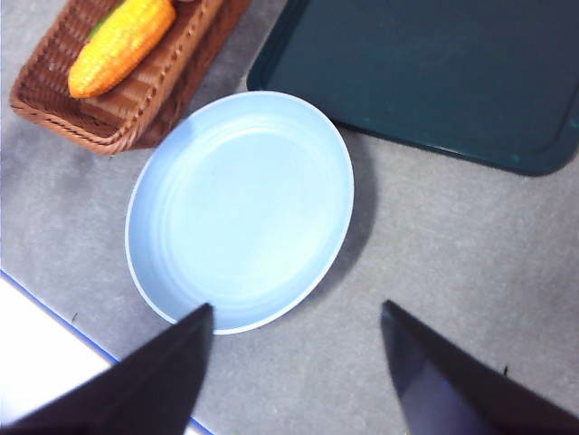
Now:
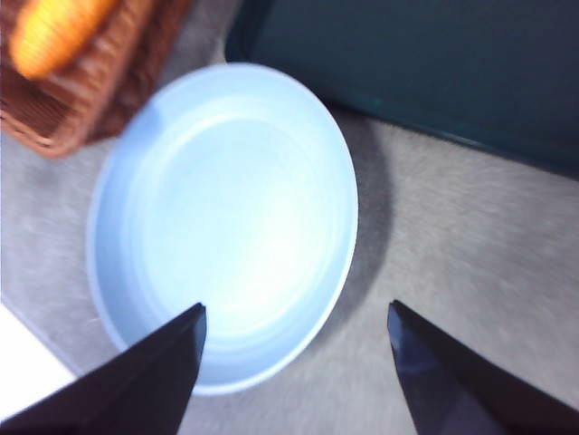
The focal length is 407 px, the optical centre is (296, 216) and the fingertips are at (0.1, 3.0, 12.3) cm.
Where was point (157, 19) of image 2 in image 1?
[198, 57]
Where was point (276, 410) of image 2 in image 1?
[284, 353]
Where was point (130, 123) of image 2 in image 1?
[166, 137]
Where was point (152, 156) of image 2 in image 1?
[183, 162]
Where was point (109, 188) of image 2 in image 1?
[146, 186]
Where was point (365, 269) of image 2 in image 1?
[357, 240]
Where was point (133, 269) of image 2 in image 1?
[161, 251]
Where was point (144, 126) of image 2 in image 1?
[179, 138]
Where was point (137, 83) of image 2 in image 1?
[175, 105]
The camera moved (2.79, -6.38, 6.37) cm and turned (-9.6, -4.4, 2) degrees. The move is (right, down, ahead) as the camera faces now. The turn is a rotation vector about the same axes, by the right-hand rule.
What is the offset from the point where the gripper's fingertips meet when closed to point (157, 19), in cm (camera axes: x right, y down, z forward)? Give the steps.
Match in image 1: (198, 57)
Lens distortion: small
With the camera's turn undone = (198, 57) rotated by (9.6, 4.4, -2) degrees = (217, -21)
Shift in x = 217 - 157 = 60 px
Pixels from centre = 217 - 296 = -79 px
Depth = (focal length · move right - pixels from centre · move ahead) / shift = (407 · 2.79 - (-79) · 6.37) / 60 = (1135.53 - (-503.23)) / 60 = 1638.76 / 60 = 27.3 cm
Right of the camera ≈ -9.2 cm
Down from the camera ≈ -13.1 cm
From the fingertips = (right, down, depth) - fingertips = (-9.2, -13.1, 27.3) - (0.1, 3.0, 12.3) = (-9.3, -16.1, 15.0) cm
Between the fingers? no
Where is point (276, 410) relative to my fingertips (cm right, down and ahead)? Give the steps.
Match in image 1: (284, 353)
Lens distortion: small
With the camera's turn undone = (284, 353) rotated by (9.6, 4.4, -2) degrees = (319, 280)
Shift in y = 280 - 410 = -130 px
Pixels from centre = 280 - 216 = 64 px
Depth = (focal length · move down - pixels from centre · move ahead) / shift = (407 · (-6.38) - 64 · 6.37) / (-130) = (-2596.66 - 407.68) / (-130) = -3004.34 / (-130) = 23.1 cm
Right of the camera = (x - centre x) · depth / focal length = (276 - 296) · 23.1 / 407 = -1.1 cm
Down from the camera = (y - centre y) · depth / focal length = (410 - 216) · 23.1 / 407 = 11.0 cm
From the fingertips = (right, down, depth) - fingertips = (-1.1, 11.0, 23.1) - (0.1, 3.0, 12.3) = (-1.2, 8.0, 10.8) cm
Between the fingers? no
